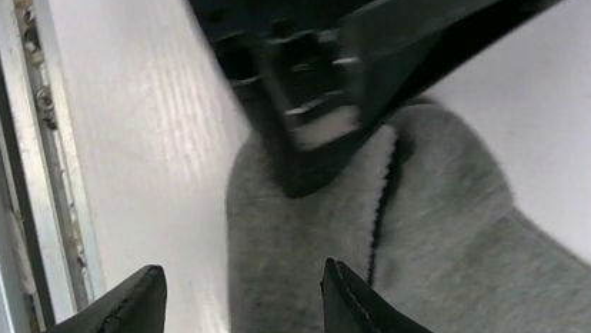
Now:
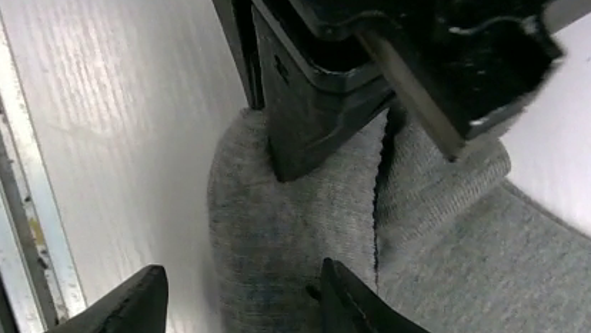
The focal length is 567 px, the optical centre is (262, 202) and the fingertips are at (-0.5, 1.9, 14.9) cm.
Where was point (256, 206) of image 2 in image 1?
[261, 215]
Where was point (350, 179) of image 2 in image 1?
[351, 198]
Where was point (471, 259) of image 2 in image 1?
[481, 288]
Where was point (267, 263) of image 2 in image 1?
[265, 266]
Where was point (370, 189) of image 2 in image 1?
[371, 208]
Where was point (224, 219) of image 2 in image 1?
[236, 226]
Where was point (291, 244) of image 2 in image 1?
[290, 251]
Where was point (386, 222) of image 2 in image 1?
[390, 243]
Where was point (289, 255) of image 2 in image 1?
[287, 260]
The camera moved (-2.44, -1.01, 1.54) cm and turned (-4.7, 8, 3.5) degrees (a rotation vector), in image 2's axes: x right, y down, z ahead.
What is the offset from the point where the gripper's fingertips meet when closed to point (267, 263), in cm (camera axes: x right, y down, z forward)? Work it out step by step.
Match in image 1: (265, 266)
Lens distortion: small
With the camera's turn undone = (265, 266) rotated by (4.7, -8, -3.5) degrees = (188, 222)
Shift in x = 188 − 267 = -79 px
Pixels from centre = 188 − 262 = -74 px
Depth = (focal length × move right − pixels from centre × move ahead) / shift = (567 × (-2.44) − (-74) × 1.54) / (-79) = (-1383.48 − (-113.96)) / (-79) = -1269.52 / (-79) = 16.1 cm
Right of the camera = (x − centre x) × depth / focal length = (267 − 262) × 16.1 / 567 = 0.1 cm
Down from the camera = (y − centre y) × depth / focal length = (263 − 202) × 16.1 / 567 = 1.7 cm
From the fingertips = (right, down, depth) − fingertips = (0.1, 1.7, 16.1) − (-0.5, 1.9, 14.9) = (0.6, -0.2, 1.2) cm
Is that point where the fingertips would close? maybe
